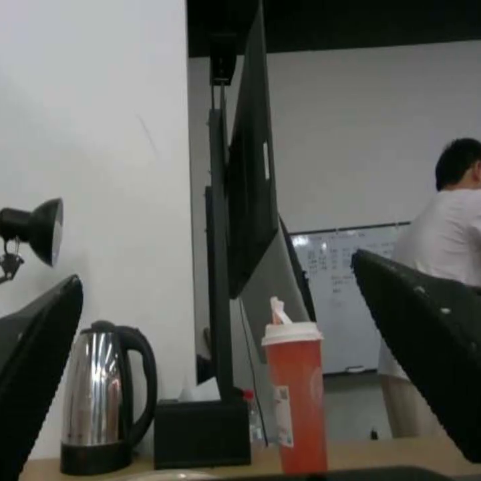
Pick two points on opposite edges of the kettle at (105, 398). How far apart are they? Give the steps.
Actual span ≈ 19.5 cm
Opposite edges: (64, 396), (156, 402)
Apparent span = √((156 - 64)² + (402 - 396)²) = 92 px
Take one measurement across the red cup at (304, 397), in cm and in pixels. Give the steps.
Actual span ≈ 6.4 cm
Opposite edges: (274, 398), (322, 397)
Apparent span = √((322 - 274)² + (398 - 397)²) = 48 px
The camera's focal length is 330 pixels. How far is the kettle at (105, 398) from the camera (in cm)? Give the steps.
Distance = focal length × actual span / apparent span = 330 × 19.5 / 92 = 69.9 cm
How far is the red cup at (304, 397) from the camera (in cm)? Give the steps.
Distance = focal length × actual span / apparent span = 330 × 6.4 / 48 = 44.0 cm
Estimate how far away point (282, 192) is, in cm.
291.7
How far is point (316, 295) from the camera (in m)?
2.650
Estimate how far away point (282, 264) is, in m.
1.713
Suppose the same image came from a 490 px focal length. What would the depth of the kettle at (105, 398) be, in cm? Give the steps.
Distance = focal length × actual span / apparent span = 490 × 19.5 / 92 = 103.9 cm
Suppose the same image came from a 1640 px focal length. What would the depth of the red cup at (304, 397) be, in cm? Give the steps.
Distance = focal length × actual span / apparent span = 1640 × 6.4 / 48 = 218.7 cm
